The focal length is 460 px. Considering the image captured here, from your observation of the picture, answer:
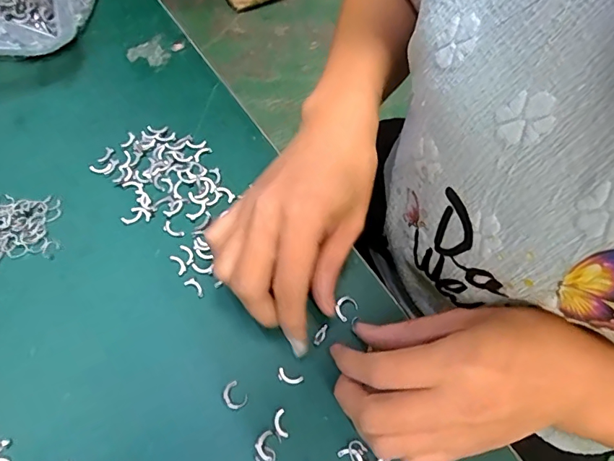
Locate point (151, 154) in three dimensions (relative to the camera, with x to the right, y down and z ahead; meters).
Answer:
(-0.111, -0.054, 0.328)

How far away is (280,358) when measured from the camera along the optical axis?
0.864ft

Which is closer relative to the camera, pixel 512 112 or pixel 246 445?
pixel 512 112

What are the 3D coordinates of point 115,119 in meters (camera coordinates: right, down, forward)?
(-0.144, -0.083, 0.344)

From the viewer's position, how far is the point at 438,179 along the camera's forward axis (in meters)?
0.23

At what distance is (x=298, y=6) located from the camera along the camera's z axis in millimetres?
1598

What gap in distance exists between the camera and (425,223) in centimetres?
26.1

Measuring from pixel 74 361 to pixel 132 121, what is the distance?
0.18 m

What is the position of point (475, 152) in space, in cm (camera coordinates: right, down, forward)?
(7.7, -3.6, 20.9)

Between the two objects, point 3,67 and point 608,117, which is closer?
point 608,117

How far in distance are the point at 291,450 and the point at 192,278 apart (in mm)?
115

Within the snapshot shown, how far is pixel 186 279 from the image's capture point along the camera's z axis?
285 mm

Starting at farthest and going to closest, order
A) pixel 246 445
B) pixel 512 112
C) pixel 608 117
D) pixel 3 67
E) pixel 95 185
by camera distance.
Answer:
pixel 3 67, pixel 95 185, pixel 246 445, pixel 512 112, pixel 608 117

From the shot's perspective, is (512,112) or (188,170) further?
(188,170)

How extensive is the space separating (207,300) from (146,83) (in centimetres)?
19.5

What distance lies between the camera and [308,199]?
0.23 metres

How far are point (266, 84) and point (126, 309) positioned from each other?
123.3cm

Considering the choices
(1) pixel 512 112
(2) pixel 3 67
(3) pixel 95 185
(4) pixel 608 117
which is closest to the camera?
(4) pixel 608 117

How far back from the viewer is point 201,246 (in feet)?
0.96

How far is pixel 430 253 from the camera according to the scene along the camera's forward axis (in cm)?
26.7

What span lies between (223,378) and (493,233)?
0.16 metres

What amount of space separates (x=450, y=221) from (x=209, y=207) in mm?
157

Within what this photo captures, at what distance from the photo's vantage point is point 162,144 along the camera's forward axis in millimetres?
332
